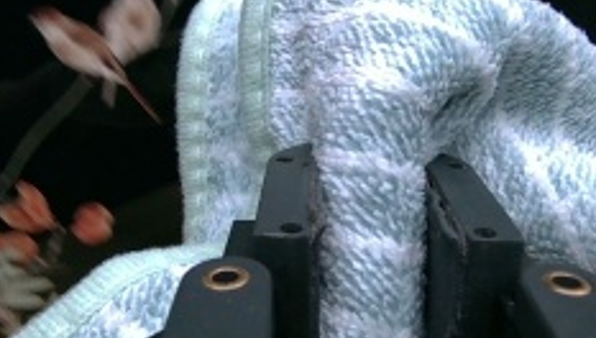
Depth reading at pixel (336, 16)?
10.1 cm
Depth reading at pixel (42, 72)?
23.1 cm
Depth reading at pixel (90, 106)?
23.7 cm
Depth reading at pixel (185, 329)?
6.3 cm
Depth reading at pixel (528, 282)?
7.0 cm
